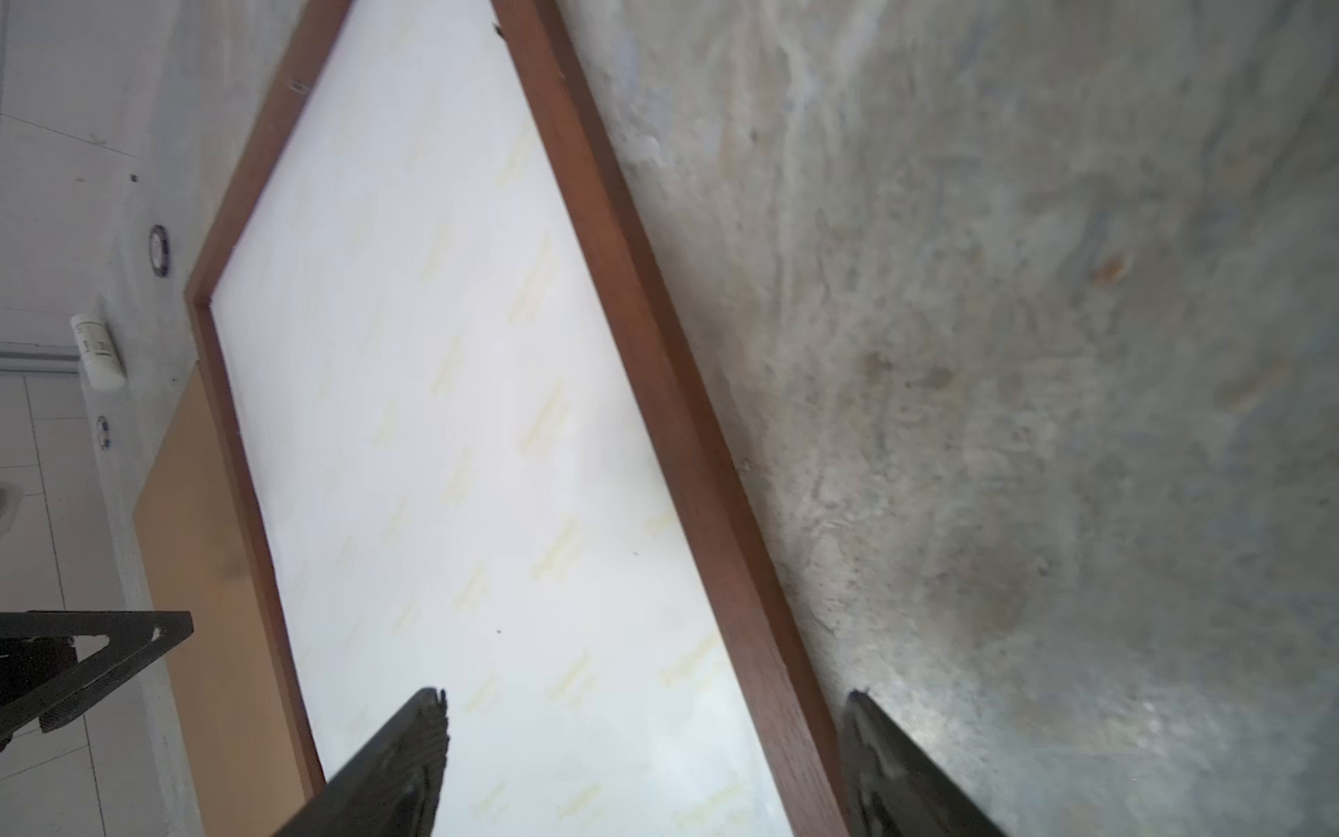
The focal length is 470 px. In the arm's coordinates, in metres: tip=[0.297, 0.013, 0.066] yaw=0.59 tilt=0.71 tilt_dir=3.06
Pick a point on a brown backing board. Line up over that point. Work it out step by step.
Brown backing board: at (797, 734)
Spot straight below the gripper: (733, 632)
Gap right in the picture ≈ 0.018 m
Gap up in the picture ≈ -0.022 m
Picture right, in the arm's axes = (cos(yaw), sin(yaw)) = (cos(0.59), sin(0.59)) = (0.831, 0.556)
Picture up, in the arm's axes = (-sin(yaw), cos(yaw)) = (-0.556, 0.831)
Move = gap right × picture right + gap up × picture up = 0.018 × (0.831, 0.556) + (-0.022) × (-0.556, 0.831) = (0.027, -0.008) m
Goal = tip + move = (0.297, 0.013) + (0.027, -0.008) = (0.324, 0.005) m
Distance to move = √(0.027² + (-0.008)²) = 0.028 m
Lined up before moving (within 0.02 m)? 0.028 ≥ 0.02, so no
